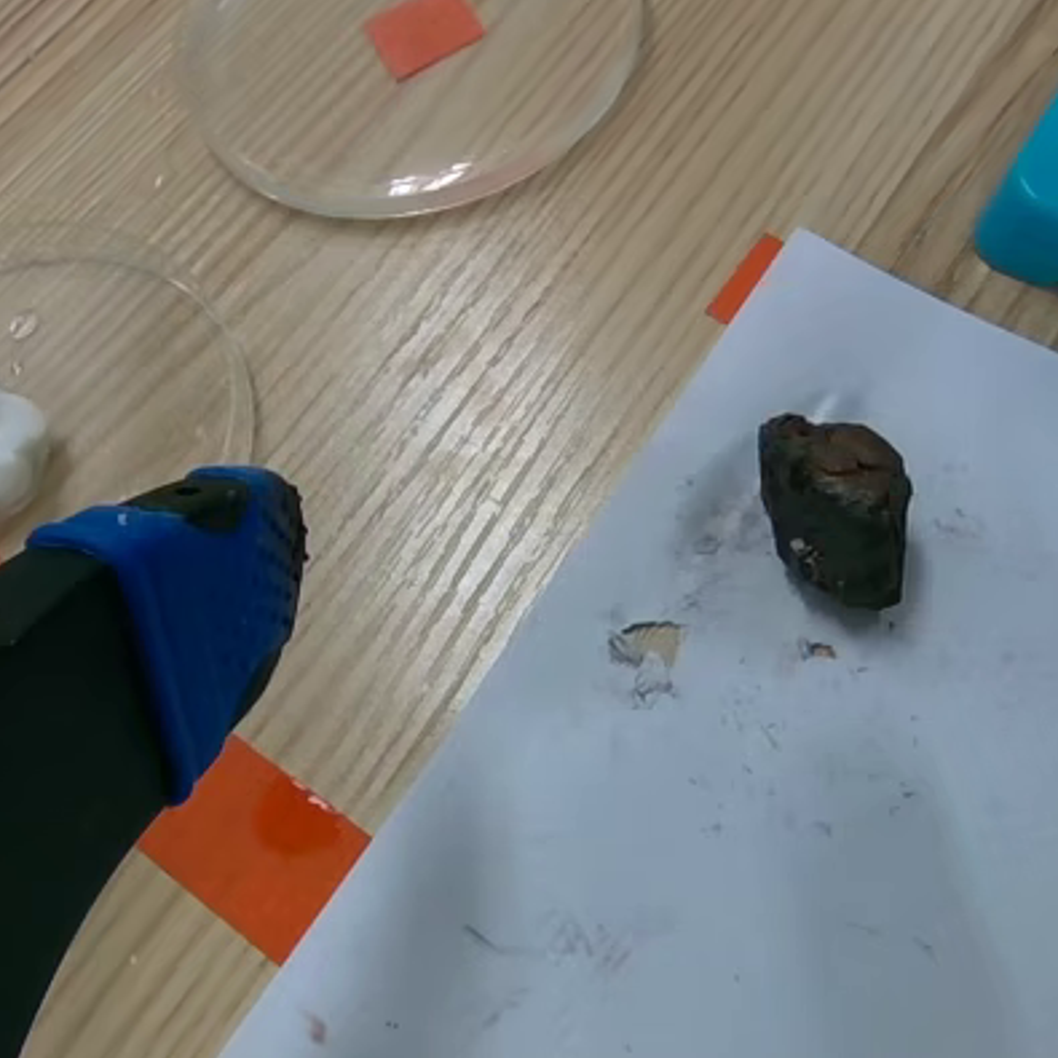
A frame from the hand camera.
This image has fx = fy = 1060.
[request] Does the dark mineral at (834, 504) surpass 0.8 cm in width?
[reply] Yes.
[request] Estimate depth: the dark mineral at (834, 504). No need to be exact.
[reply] 13 cm.
